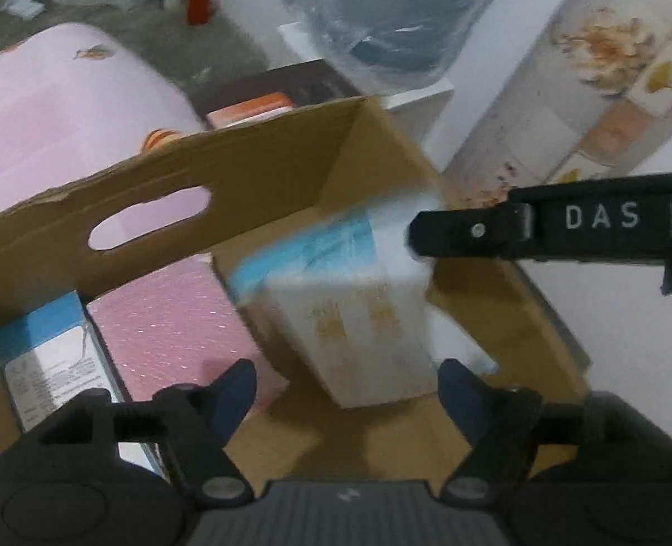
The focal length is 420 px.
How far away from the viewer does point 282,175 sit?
10.48 inches

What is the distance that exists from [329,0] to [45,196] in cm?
54.3

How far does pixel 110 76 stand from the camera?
14.29 inches

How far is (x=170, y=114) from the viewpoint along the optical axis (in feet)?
1.26

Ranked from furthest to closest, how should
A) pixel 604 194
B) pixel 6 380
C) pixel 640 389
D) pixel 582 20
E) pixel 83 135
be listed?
pixel 640 389 → pixel 582 20 → pixel 83 135 → pixel 6 380 → pixel 604 194

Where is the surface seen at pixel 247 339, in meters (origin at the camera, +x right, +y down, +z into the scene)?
(-0.052, 0.039, 0.240)

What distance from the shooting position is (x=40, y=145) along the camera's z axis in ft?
0.96

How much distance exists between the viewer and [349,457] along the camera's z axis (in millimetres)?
251

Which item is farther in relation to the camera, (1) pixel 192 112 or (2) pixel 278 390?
(1) pixel 192 112

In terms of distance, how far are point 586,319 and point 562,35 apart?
1.643 ft

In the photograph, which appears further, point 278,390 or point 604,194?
point 278,390

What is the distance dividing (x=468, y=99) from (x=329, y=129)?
59.2 cm

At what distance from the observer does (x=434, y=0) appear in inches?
18.75

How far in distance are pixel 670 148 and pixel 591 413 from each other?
607mm

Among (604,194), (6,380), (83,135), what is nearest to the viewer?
(604,194)

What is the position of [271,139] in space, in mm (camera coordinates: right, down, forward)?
(-37, -77, 229)

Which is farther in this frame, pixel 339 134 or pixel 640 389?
pixel 640 389

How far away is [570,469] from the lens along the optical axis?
0.06m

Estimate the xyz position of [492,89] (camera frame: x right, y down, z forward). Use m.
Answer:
(0.286, -0.338, 0.674)

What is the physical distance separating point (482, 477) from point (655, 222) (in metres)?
0.08

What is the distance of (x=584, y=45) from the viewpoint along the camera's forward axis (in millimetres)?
364

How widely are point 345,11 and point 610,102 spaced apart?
1.272ft

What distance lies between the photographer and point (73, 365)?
207 mm
